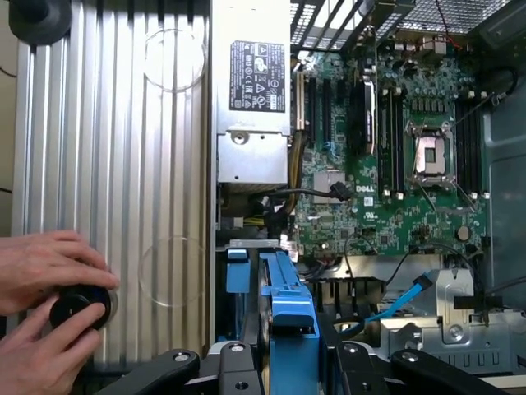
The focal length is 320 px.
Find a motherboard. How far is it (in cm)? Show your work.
Location: (412, 170)
Edge pixels: (388, 45), (391, 254)
Size in the image = √((391 − 388)² + (254 − 45)²) = 209 px
Actual size ≈ 29.8 cm
Depth = focal length × actual size ÷ size in the image = 320 × 29.8 ÷ 209 = 45.6 cm
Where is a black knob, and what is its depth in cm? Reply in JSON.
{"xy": [76, 298], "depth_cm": 37.3}
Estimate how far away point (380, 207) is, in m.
0.457
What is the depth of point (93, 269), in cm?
38.7
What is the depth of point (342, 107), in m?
0.456
